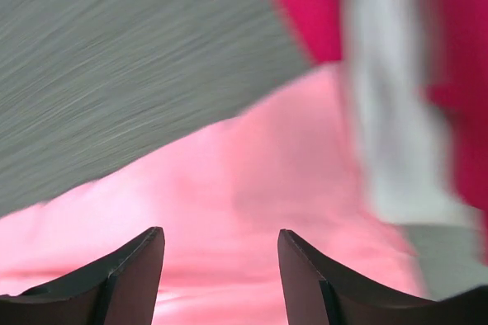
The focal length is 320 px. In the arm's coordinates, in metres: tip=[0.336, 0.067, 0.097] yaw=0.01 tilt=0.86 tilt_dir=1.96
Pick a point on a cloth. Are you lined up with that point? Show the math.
Cloth: at (265, 171)
Spot straight below the gripper: (268, 213)
Error right in the image ~ -0.003 m
Error up in the image ~ 0.029 m
Image right, in the arm's axes = (cos(yaw), sin(yaw)) = (cos(0.01), sin(0.01)) = (1.000, 0.010)
Image up, in the arm's axes = (-sin(yaw), cos(yaw)) = (-0.010, 1.000)
Move = error right * image right + error up * image up = -0.003 * (1.000, 0.010) + 0.029 * (-0.010, 1.000) = (-0.003, 0.029) m
New position = tip + move = (0.336, 0.067) + (-0.003, 0.029) = (0.333, 0.096) m
Distance to move = sqrt((-0.003)**2 + 0.029**2) = 0.029 m
Lined up (within 0.02 m)? 0.029 >= 0.02, so no
